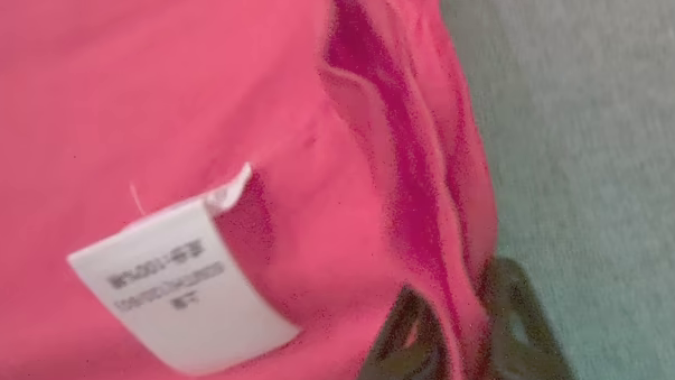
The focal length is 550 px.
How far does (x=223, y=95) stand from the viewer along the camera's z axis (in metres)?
0.18

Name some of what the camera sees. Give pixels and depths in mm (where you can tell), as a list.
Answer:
- garment (19, 122): 191 mm
- white care label (183, 295)

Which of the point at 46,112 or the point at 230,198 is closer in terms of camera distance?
the point at 230,198

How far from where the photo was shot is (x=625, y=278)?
0.14 meters

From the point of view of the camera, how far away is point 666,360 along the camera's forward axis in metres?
0.13

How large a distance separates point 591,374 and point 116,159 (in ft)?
0.48

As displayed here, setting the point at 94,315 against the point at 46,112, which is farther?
the point at 46,112

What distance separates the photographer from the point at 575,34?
0.16m

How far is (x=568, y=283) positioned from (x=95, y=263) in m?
0.11

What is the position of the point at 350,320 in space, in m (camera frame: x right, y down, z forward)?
(0.003, 0.034, 0.145)

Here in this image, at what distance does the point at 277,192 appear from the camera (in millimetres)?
161

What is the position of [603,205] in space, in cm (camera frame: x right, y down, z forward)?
(7.3, 0.4, 14.3)

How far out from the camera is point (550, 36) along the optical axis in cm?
16.3

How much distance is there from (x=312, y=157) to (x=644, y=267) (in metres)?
0.10

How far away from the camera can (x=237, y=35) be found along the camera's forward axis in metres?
0.18

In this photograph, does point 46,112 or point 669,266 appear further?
point 46,112

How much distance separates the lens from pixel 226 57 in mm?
182
